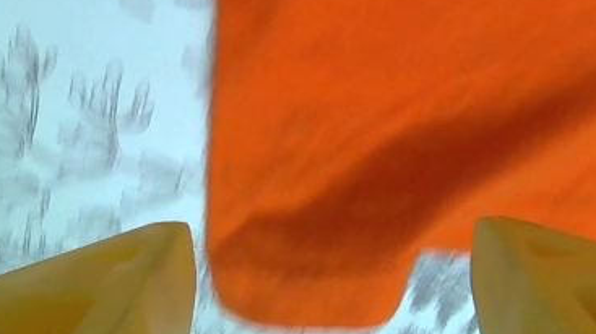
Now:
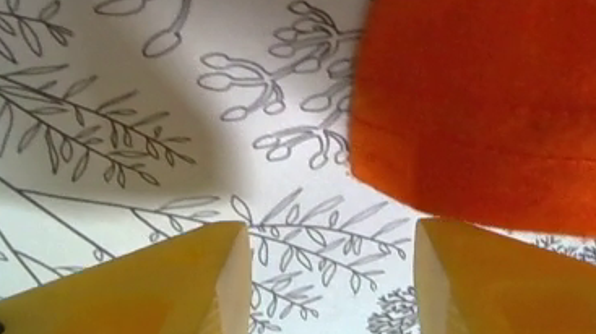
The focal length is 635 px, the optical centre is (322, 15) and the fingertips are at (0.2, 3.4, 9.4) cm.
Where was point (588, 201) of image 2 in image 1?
[320, 311]
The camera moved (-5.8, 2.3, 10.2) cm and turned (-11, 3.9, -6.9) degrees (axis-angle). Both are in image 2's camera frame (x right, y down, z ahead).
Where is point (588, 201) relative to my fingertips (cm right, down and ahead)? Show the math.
Match in image 1: (320, 311)
Lens distortion: small
Corrected for the turn = (320, 311) rotated by (11, -3.9, 6.9) degrees = (252, 170)
Shift in x = 252 - 588 = -336 px
Pixels from centre = 252 - 322 = -70 px
Depth = (focal length × move right - pixels from centre × move ahead) / shift = (635 × (-5.8) - (-70) × 10.2) / (-336) = (-3683 - (-714)) / (-336) = -2969 / (-336) = 8.8 cm
Right of the camera = (x - centre x) × depth / focal length = (588 - 322) × 8.8 / 635 = 3.7 cm
Down from the camera = (y - centre y) × depth / focal length = (201 - 15) × 8.8 / 635 = 2.6 cm
From the fingertips = (right, down, depth) - fingertips = (3.7, 2.6, 8.8) - (0.2, 3.4, 9.4) = (3.5, -0.8, -0.6) cm
If I closed now, would that point be between the fingertips? maybe
